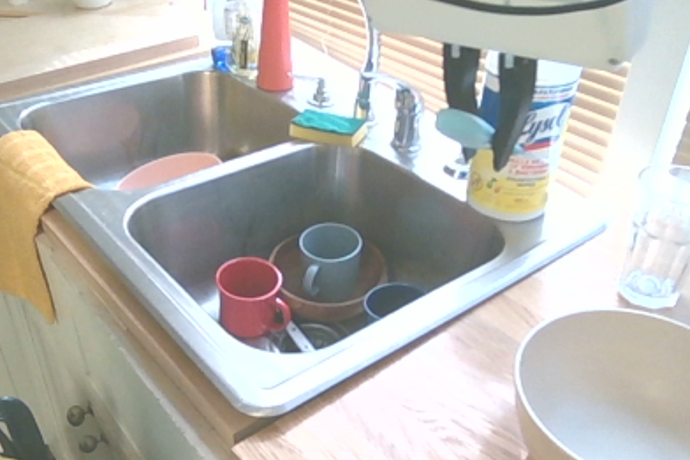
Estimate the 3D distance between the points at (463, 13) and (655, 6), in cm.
11.4
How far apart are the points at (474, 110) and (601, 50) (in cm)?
11.5
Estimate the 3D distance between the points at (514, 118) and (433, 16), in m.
0.091
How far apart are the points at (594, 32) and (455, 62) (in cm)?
11.0
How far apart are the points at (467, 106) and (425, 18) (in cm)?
7.1
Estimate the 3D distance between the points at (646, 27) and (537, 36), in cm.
6.1
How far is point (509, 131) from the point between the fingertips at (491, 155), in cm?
4.0
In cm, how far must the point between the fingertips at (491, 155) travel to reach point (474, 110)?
4.3
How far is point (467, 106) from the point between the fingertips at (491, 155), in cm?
4.7
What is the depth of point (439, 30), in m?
0.481
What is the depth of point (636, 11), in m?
0.386
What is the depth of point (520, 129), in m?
0.503
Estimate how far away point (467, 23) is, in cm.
46.1
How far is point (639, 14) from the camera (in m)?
0.390
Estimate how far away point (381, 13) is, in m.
0.508
